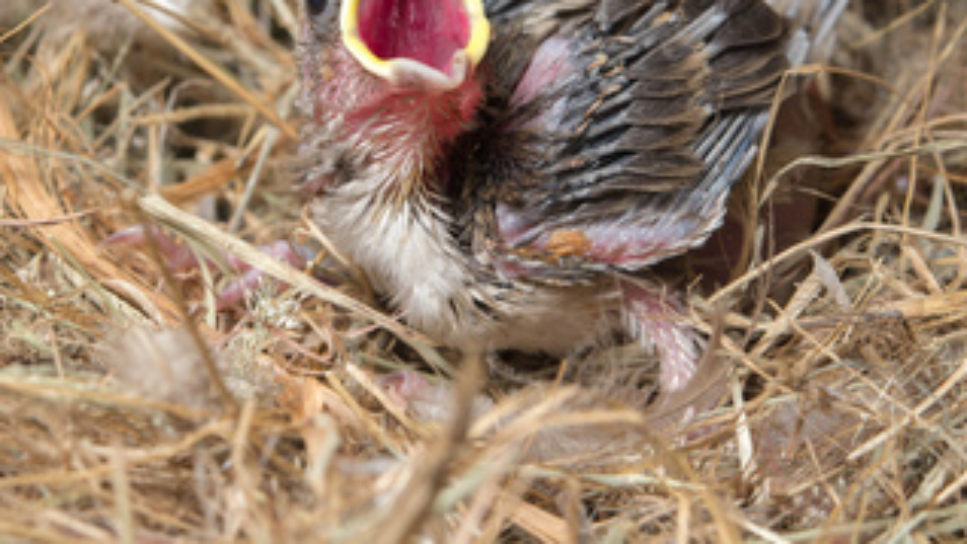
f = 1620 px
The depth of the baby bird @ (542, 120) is 6.3 in.
